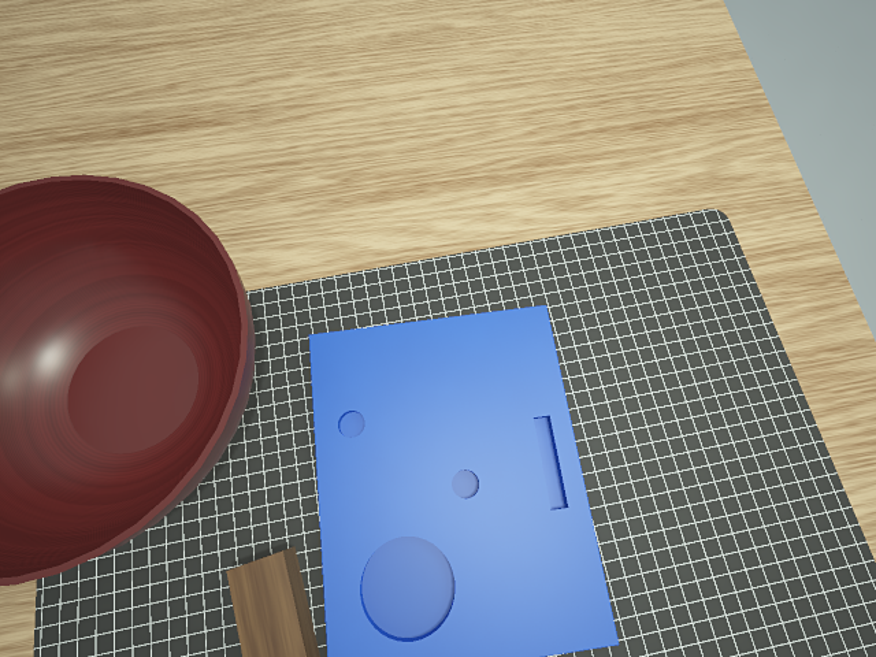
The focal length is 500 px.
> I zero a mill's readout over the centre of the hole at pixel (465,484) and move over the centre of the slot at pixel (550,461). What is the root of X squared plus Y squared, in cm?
5.1 cm
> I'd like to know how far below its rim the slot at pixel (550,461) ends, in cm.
0.8 cm
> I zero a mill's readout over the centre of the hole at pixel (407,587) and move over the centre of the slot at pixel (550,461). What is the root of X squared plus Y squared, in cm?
10.4 cm
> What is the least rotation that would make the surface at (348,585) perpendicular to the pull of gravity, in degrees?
0 degrees
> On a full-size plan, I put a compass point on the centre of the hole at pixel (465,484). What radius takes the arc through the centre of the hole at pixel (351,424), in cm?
7.4 cm
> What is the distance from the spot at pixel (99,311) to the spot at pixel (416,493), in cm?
22.9 cm
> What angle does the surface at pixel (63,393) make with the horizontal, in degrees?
15 degrees
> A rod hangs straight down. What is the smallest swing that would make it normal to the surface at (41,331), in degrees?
41 degrees
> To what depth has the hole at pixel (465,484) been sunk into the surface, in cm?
0.7 cm
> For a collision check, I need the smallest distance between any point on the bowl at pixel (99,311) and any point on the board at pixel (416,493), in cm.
3.7 cm
